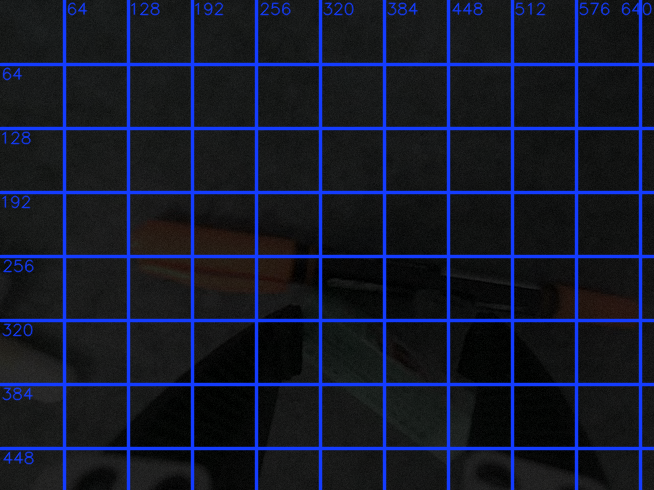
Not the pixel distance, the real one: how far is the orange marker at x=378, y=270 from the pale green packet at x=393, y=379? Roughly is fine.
3 cm.
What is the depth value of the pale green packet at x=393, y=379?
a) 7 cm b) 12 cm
b)
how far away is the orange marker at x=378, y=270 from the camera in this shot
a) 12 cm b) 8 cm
a)
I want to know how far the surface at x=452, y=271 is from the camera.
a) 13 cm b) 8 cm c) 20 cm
a)
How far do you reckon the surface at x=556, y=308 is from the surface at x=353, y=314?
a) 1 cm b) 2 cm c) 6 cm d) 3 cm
c)
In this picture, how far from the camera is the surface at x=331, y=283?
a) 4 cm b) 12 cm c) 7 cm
b)
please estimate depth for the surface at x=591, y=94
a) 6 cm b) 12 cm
b)
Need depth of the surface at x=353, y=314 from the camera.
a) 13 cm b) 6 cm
a)
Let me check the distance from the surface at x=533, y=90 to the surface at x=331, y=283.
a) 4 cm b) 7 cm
b)
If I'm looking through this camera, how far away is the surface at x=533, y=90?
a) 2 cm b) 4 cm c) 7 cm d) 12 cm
d)
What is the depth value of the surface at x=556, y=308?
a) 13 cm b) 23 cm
a)
